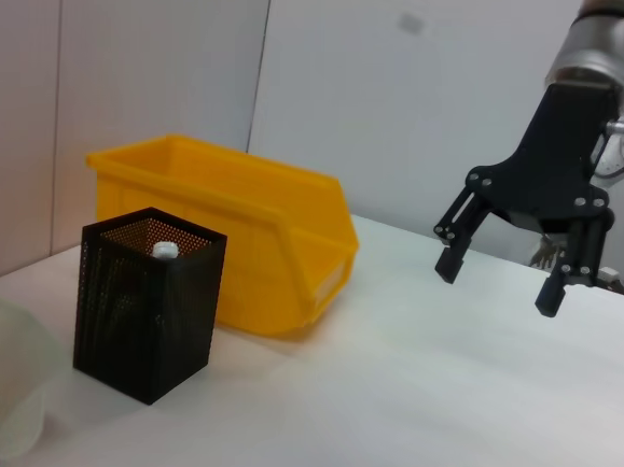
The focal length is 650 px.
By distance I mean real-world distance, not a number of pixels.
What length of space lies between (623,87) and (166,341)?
0.316 metres

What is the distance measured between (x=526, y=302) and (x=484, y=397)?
23.3cm

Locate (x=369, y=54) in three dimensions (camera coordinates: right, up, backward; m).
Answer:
(0.077, 0.243, -0.896)

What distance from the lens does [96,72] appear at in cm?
61.5

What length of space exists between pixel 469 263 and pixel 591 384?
0.258 meters

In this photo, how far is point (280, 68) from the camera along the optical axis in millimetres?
938

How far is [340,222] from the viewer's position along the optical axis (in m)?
0.631

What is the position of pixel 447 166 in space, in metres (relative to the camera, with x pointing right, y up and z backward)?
(0.186, 0.092, -0.908)

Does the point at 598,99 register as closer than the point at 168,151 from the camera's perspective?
Yes

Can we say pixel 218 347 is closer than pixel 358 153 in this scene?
Yes

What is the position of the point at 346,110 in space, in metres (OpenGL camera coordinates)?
(0.048, 0.174, -0.929)

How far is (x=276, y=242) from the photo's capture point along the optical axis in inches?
20.31

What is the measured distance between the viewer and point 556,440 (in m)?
0.503

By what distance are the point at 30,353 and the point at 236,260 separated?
18.1 centimetres

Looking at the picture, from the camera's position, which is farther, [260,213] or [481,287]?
[481,287]

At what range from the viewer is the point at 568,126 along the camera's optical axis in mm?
369

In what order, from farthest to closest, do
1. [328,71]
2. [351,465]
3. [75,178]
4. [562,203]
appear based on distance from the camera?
1. [328,71]
2. [75,178]
3. [351,465]
4. [562,203]

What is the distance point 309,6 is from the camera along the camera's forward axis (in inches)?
35.48

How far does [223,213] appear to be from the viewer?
0.524 metres

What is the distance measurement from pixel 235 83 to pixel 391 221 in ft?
0.965

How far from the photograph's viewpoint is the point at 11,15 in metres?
0.505

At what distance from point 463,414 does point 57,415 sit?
296 millimetres

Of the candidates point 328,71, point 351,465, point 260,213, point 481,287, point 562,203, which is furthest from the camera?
point 328,71
